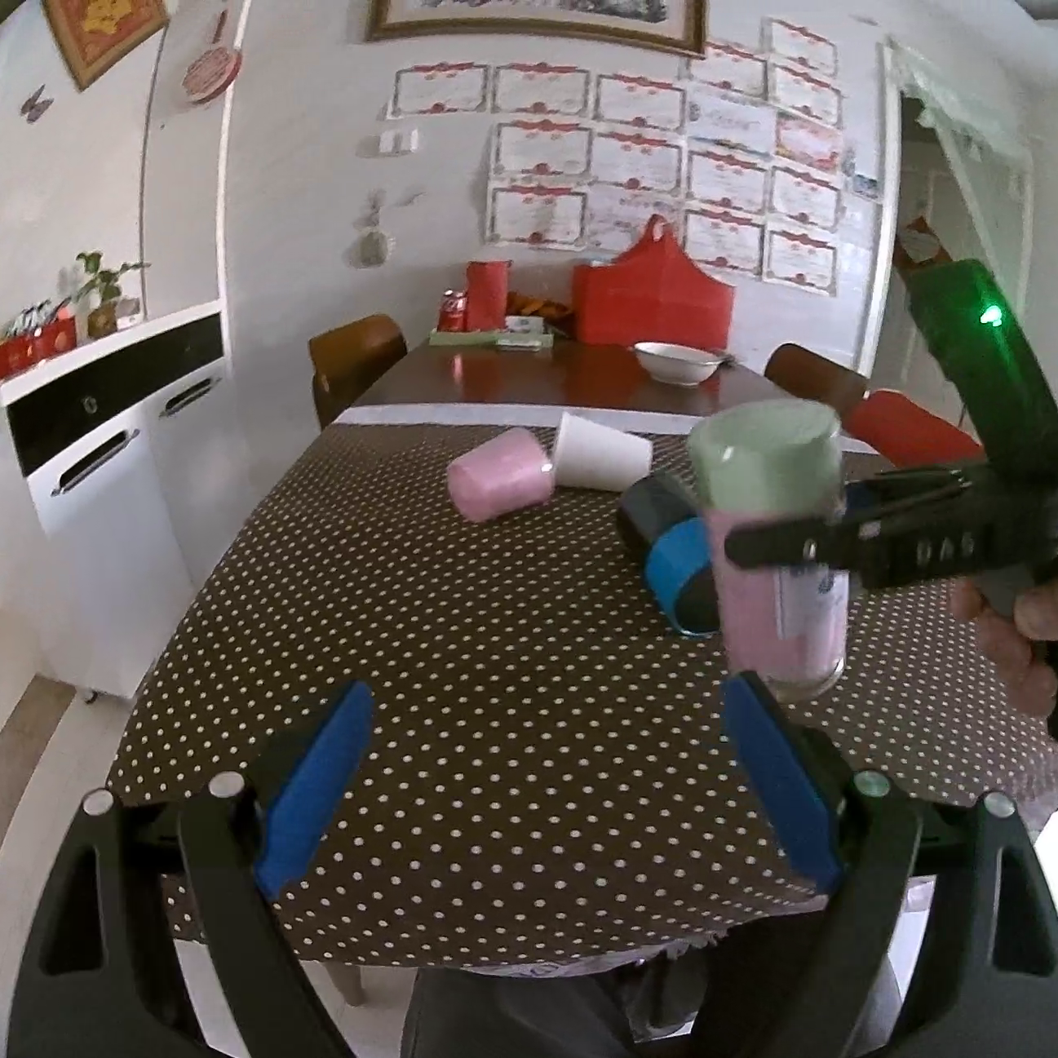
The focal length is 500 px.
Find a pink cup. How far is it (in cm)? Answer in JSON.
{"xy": [507, 473], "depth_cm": 40.2}
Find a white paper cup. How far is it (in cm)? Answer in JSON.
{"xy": [593, 454], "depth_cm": 45.0}
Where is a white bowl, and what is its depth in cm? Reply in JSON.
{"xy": [679, 366], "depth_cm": 87.5}
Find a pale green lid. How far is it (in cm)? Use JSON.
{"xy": [766, 458], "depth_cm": 17.5}
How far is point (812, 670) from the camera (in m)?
0.213
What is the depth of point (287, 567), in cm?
34.8
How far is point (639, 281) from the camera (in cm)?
112.4
